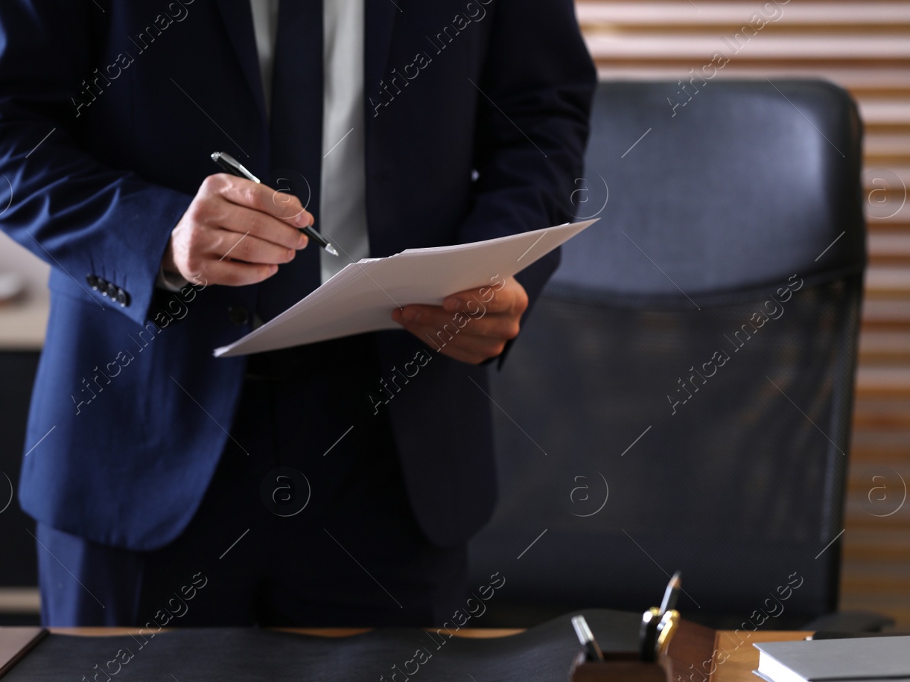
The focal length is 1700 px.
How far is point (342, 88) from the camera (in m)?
1.439
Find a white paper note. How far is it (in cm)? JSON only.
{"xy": [398, 287], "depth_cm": 126.0}
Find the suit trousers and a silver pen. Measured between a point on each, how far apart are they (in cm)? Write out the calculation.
Suit trousers: at (279, 521), depth: about 142.4 cm
Silver pen: at (249, 176), depth: about 130.8 cm
Offset in the image plane: about 27.8 cm
Depth offset = 142.4 - 130.8 = 11.6 cm
Total distance = sqrt(offset in the image plane^2 + depth offset^2) = sqrt(27.8^2 + 11.6^2) = 30.1 cm
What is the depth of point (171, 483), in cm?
141.7
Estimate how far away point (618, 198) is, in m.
1.766
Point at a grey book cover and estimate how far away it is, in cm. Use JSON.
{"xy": [870, 660], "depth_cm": 114.6}
